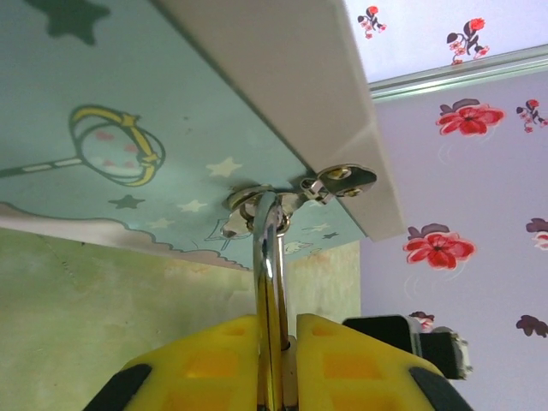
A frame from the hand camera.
Depth to the metal hasp at [340, 179], please. Use cm. Number only.
=> 7.7
Depth to the point at [395, 145], please. Use cm. Number only.
=> 72.5
Depth to the point at [78, 337], please. Use cm. Number only.
=> 11.4
